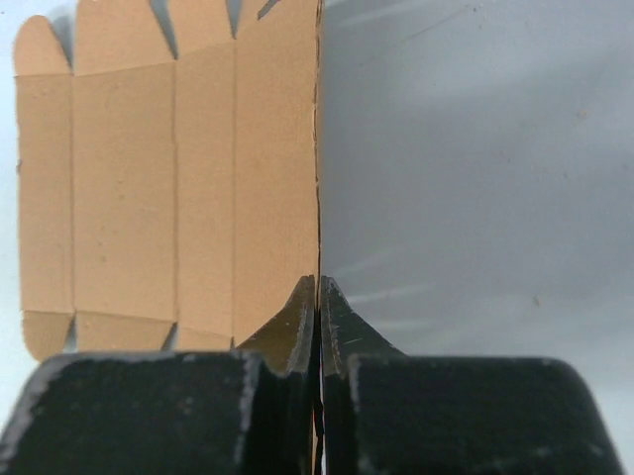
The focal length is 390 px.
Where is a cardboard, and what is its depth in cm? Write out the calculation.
Pixel: (170, 197)
Opposite edges: (167, 43), (167, 336)
Size in pixels = 336 − 43 = 293 px
Physical size ≈ 19.1 cm
Distance from the camera = focal length × physical size / size in pixels = 390 × 19.1 / 293 = 25.4 cm
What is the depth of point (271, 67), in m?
0.231
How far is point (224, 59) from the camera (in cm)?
23.9
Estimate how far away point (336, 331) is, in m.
0.092
